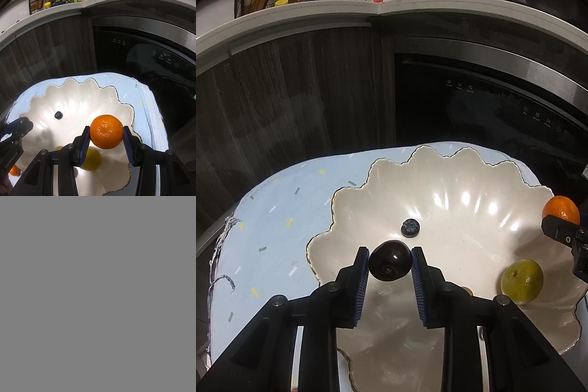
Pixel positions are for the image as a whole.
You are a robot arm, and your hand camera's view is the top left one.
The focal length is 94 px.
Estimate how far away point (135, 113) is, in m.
0.23
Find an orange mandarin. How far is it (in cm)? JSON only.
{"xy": [106, 131], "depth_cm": 10.0}
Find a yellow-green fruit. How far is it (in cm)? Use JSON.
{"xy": [92, 161], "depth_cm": 12.9}
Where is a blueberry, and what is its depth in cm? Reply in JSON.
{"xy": [58, 115], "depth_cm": 22.2}
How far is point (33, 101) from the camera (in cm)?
20.2
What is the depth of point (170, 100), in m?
0.29
